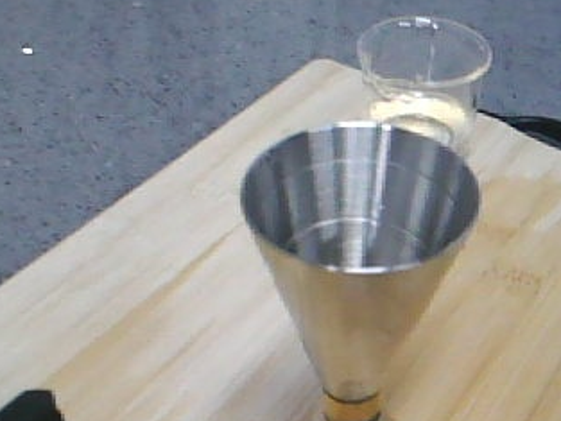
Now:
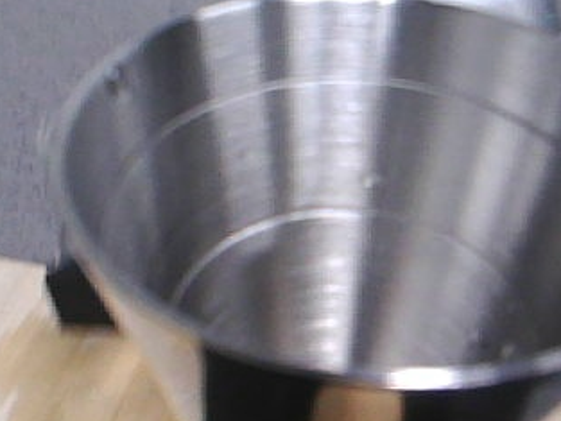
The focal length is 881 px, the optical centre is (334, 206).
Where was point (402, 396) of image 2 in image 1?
moved
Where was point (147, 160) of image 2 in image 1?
moved
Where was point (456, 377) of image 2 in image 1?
moved
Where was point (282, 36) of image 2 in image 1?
moved
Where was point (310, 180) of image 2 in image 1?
moved
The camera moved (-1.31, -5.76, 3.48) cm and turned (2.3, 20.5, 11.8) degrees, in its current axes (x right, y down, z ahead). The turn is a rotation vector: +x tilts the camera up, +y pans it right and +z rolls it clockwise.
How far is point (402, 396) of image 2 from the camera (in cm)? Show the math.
Same point in image 1: it moved, so can't triangulate
Depth by eye ≈ 5.5 cm
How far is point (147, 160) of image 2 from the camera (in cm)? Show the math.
Same point in image 1: it moved, so can't triangulate
Depth by eye ≈ 8.5 cm
